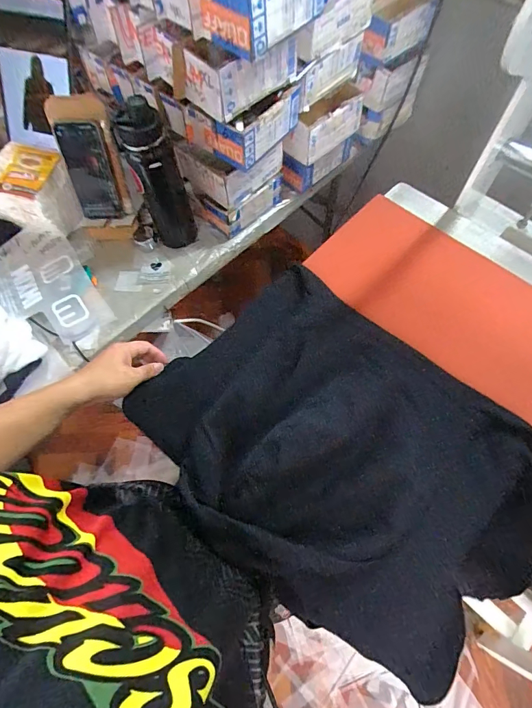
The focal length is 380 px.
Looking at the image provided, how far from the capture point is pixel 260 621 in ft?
1.448

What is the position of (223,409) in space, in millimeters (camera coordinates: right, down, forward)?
(-57, 75, 515)

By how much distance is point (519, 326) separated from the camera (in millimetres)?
604

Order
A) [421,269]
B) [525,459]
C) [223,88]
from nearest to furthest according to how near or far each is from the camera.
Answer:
[525,459] → [223,88] → [421,269]

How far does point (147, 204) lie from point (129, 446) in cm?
97.3

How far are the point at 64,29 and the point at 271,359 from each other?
2.407 ft

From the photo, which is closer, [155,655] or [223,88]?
[155,655]

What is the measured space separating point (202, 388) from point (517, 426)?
420 mm

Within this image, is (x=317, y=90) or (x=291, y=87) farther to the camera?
(x=317, y=90)

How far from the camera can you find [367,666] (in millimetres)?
1137

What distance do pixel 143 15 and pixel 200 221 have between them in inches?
13.33

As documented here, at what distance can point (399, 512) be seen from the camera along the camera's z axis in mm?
441

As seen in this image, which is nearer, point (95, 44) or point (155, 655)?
point (155, 655)

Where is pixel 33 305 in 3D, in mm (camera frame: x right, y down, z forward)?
(-439, -91, 721)

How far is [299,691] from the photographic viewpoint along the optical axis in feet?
3.685

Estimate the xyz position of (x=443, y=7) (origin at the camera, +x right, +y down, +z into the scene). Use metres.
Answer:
(0.341, -0.668, 0.734)

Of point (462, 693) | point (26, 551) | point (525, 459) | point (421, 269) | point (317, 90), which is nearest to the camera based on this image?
point (26, 551)

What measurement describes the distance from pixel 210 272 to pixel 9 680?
719 mm

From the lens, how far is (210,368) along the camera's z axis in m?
0.568

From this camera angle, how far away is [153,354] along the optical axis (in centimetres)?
59.4

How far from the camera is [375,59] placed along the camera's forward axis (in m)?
0.775

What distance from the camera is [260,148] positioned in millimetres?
678

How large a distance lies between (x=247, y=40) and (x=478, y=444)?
0.601 metres
